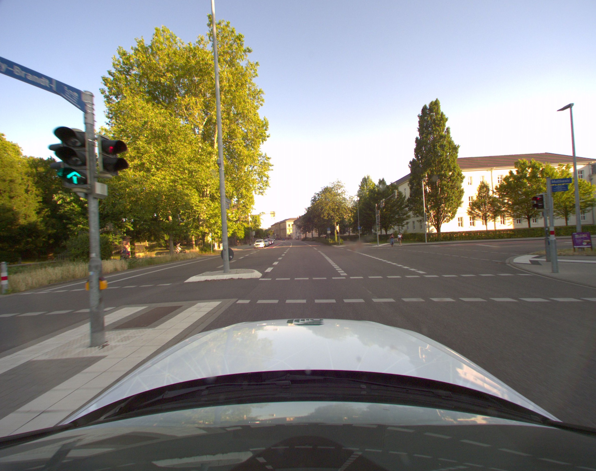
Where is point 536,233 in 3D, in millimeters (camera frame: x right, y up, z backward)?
(30805, 137, -29304)

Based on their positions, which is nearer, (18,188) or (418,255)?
(418,255)

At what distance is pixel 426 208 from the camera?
116 feet

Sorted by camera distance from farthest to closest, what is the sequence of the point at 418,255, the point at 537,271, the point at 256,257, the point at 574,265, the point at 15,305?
the point at 256,257
the point at 418,255
the point at 574,265
the point at 537,271
the point at 15,305

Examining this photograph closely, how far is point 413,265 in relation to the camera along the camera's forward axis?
1088 cm

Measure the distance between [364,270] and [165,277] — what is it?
910 centimetres

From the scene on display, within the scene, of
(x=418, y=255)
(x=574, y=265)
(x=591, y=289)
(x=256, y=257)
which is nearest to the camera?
(x=591, y=289)

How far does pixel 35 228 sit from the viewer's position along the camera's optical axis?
2389cm

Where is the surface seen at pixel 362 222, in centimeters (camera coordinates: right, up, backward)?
(1111, 222, -4093)

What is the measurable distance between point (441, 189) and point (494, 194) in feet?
37.8

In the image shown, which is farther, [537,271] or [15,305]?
[537,271]

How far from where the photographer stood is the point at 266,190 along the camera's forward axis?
3573 cm

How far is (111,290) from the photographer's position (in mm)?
8022

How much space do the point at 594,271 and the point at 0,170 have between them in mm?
43861

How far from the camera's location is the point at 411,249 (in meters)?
19.9

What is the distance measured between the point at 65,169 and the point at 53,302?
588 centimetres

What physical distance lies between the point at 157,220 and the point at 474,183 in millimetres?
66004

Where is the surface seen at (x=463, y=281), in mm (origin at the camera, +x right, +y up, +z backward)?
(5226, -1502, -7203)

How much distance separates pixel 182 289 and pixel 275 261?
25.0ft

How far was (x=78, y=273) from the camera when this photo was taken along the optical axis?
1151 cm

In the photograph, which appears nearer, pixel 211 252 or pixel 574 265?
pixel 574 265

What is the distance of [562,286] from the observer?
6229mm

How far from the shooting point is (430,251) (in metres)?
17.8
